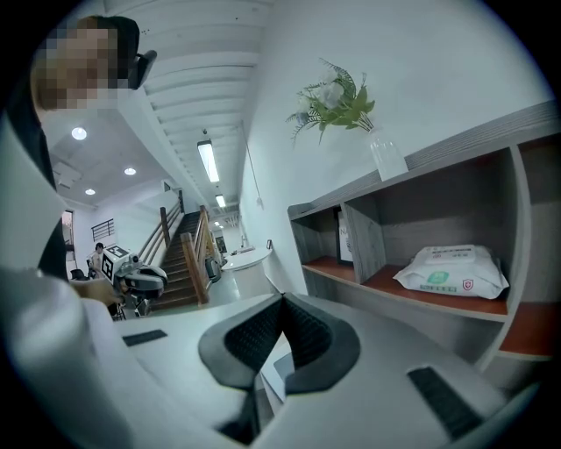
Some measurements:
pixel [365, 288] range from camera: 10 inches.
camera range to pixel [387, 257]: 13 inches.
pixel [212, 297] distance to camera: 90 inches.
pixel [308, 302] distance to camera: 4 inches.
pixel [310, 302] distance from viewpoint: 4 inches.
